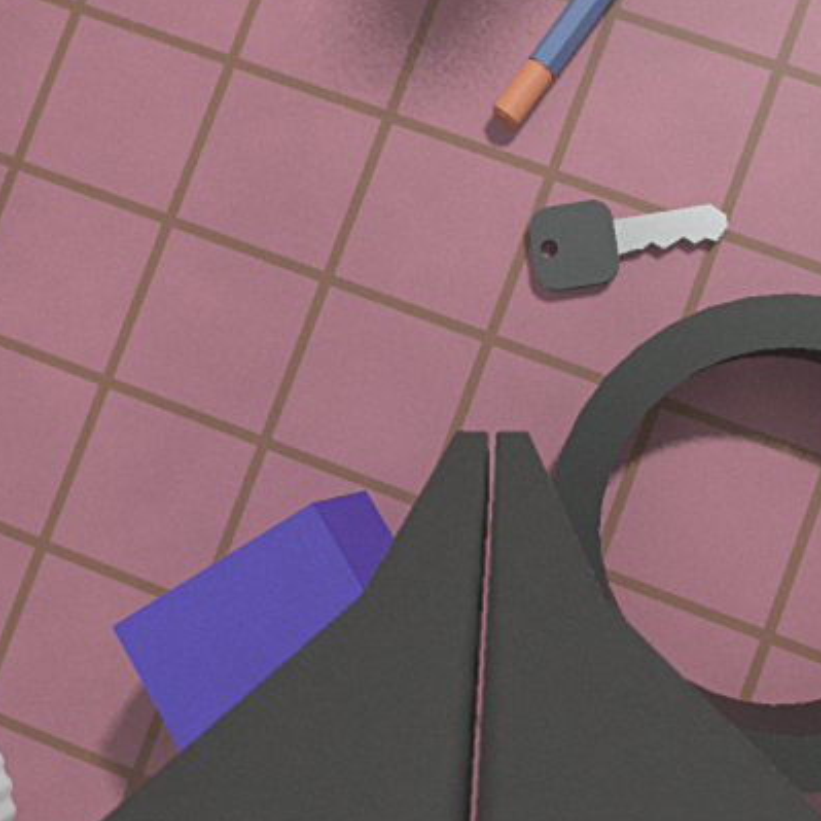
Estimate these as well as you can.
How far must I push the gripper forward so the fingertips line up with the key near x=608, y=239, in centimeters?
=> 10.8 cm
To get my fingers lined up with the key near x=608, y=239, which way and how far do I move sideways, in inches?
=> 0.9 in to the right
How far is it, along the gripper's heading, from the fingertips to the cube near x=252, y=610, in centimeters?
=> 3.7 cm
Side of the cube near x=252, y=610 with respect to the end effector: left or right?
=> left
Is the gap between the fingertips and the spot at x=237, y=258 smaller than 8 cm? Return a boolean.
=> false
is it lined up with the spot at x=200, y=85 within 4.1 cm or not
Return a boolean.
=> false
